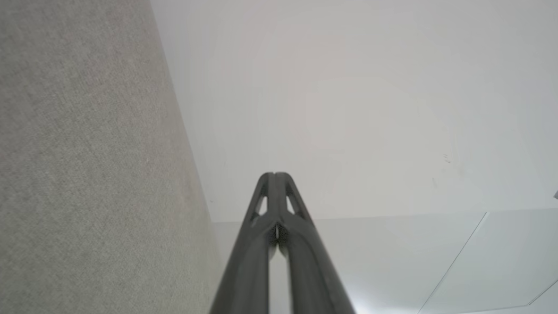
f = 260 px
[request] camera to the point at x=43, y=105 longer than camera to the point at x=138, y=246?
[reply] no
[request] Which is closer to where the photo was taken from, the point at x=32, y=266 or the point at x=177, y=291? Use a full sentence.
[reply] Depth-wise, of the point at x=32, y=266 and the point at x=177, y=291, the nearer is the point at x=32, y=266.
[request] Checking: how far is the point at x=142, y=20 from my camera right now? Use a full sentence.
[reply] Seen from the camera, the point at x=142, y=20 lies at a depth of 28.2 cm.
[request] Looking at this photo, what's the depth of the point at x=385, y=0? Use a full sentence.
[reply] The z-distance from the camera to the point at x=385, y=0 is 42.5 cm.
